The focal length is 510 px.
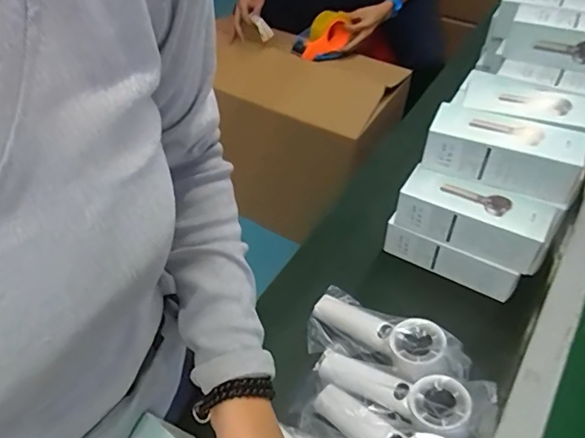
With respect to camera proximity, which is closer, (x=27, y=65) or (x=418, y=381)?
(x=27, y=65)

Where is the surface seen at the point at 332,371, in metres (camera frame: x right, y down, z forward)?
(0.045, 0.171, 0.562)

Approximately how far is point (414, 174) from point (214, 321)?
368 mm

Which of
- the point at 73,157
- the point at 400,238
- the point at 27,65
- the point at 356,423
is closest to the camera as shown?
the point at 27,65

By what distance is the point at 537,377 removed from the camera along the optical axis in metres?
0.581

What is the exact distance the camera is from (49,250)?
0.690 feet

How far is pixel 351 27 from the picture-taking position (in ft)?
4.614

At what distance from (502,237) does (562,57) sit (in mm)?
368

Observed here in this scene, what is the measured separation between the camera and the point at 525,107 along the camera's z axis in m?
0.628

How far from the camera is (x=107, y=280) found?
23.9 centimetres

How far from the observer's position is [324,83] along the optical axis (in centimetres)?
137.1

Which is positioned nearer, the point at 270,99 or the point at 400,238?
the point at 400,238

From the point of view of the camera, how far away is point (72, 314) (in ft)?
0.743

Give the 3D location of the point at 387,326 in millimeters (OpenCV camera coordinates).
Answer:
(107, 122, 574)

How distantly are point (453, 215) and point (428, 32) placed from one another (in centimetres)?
104.2

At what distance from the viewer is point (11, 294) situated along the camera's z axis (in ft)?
0.656

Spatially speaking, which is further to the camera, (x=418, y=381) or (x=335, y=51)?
(x=335, y=51)

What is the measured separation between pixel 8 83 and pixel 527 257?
1.807 ft

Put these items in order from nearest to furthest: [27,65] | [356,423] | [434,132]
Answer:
[27,65] < [356,423] < [434,132]

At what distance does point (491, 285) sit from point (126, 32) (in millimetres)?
553

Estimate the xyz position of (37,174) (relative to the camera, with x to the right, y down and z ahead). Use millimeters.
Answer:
(-103, -18, 200)

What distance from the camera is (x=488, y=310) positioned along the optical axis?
64.3cm

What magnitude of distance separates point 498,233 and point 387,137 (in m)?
1.012
